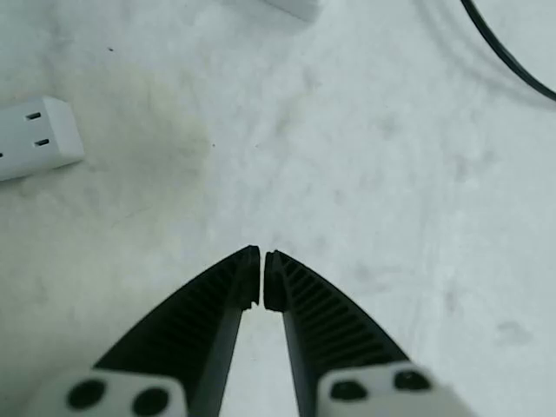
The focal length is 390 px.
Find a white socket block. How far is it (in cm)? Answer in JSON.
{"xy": [39, 134], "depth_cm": 17.2}
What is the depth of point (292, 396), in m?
0.208
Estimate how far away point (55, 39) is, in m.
0.192
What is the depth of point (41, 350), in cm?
19.9
